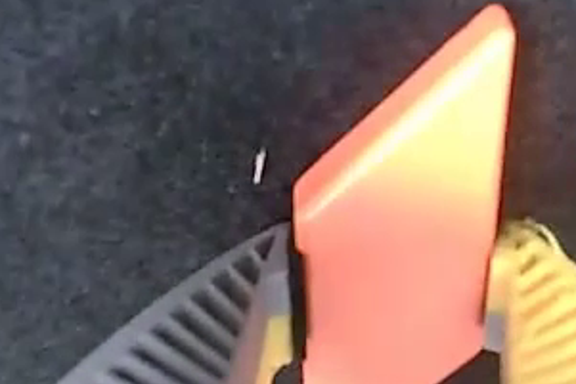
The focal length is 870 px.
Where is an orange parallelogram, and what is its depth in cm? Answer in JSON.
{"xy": [397, 207], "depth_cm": 10.5}
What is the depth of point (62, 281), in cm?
11.5
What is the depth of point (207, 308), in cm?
10.2
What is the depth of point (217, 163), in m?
0.10
